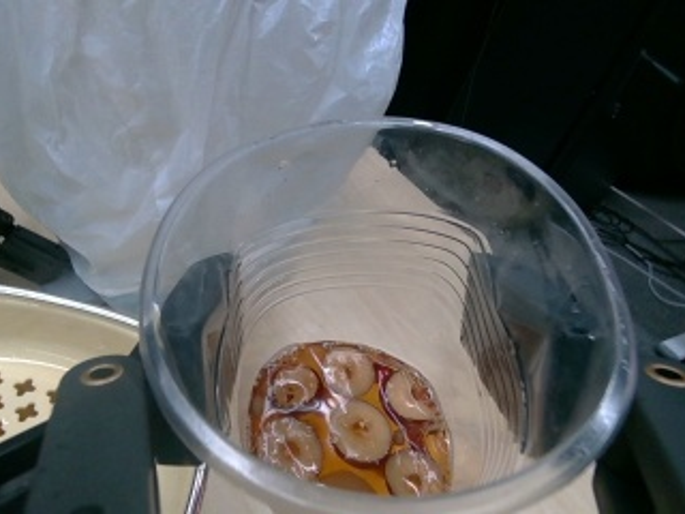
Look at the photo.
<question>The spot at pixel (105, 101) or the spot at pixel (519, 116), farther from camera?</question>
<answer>My answer is the spot at pixel (519, 116).</answer>
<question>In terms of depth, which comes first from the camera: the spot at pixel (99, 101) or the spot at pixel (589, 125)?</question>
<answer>I'd say the spot at pixel (99, 101).</answer>
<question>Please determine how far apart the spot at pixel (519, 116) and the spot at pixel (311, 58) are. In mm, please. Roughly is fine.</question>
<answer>Looks like 1492 millimetres.</answer>
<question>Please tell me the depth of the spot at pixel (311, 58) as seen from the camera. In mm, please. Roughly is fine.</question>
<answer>Depth: 225 millimetres.</answer>
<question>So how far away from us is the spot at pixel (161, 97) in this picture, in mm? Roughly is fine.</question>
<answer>It's 207 millimetres away.</answer>
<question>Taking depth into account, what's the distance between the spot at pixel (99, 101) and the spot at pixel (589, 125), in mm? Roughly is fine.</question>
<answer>Somewhere around 1604 millimetres.</answer>
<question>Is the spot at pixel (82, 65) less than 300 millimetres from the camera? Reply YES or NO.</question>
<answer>YES.</answer>
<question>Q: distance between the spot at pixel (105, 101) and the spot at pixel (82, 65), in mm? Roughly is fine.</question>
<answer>18 millimetres or so.</answer>
